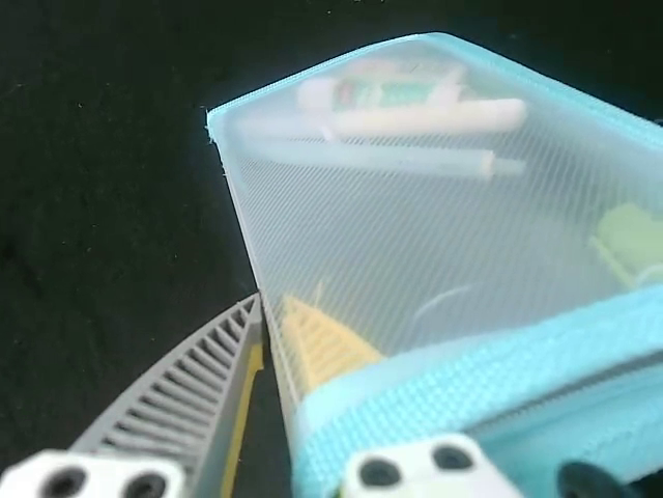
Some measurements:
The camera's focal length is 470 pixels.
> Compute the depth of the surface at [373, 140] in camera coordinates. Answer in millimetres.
209 millimetres.
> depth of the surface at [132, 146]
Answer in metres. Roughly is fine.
0.24 metres.
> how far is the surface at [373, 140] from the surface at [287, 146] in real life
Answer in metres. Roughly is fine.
0.04 metres.
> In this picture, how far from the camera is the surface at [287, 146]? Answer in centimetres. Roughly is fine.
21 centimetres.
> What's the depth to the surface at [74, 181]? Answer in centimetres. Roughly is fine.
24 centimetres.
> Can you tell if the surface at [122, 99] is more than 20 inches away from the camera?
No.
